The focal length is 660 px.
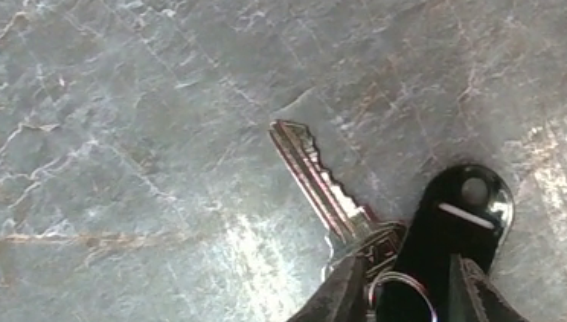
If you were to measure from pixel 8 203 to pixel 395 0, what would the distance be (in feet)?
0.35

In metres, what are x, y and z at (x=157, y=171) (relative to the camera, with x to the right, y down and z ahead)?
(-0.029, 0.003, 0.167)

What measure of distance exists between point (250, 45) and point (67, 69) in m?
0.04

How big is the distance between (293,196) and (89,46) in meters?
0.06

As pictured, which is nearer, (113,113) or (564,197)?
(564,197)

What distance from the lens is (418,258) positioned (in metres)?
0.15

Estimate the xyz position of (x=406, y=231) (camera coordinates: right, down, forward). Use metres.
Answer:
(0.029, 0.017, 0.152)

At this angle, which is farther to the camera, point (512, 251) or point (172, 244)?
point (172, 244)

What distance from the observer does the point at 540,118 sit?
0.469 feet

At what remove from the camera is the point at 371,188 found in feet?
0.51

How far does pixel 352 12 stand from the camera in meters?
0.15

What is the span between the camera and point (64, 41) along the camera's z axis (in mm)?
170

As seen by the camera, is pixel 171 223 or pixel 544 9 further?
pixel 171 223

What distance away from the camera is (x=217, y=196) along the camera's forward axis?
0.16 m

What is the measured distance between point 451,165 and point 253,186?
1.86 inches

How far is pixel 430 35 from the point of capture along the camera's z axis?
0.15m

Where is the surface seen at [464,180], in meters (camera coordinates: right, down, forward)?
(0.042, 0.004, 0.147)

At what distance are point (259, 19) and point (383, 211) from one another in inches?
2.08

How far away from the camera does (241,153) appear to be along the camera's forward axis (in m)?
0.16

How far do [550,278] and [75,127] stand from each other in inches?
4.70

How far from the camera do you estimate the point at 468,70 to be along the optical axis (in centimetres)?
14.6
